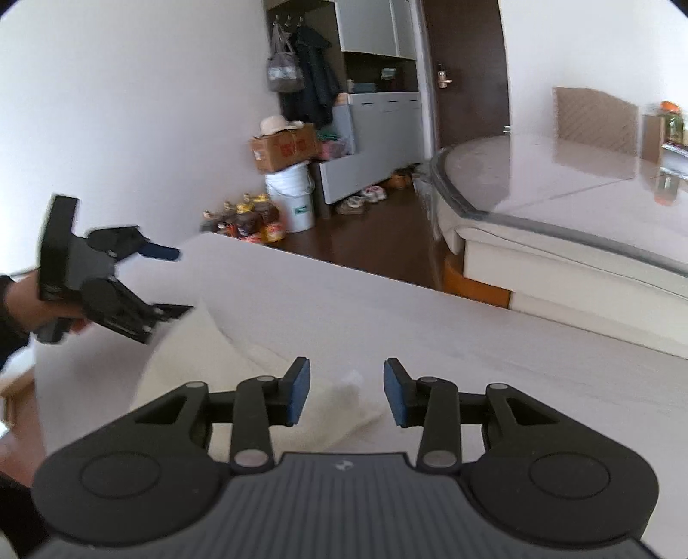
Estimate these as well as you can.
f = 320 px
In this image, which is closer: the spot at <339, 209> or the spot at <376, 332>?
spot at <376, 332>
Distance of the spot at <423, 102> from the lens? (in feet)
9.3
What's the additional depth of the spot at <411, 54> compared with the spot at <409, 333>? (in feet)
7.3
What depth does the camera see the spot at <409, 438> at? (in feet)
0.6
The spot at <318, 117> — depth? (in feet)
6.9
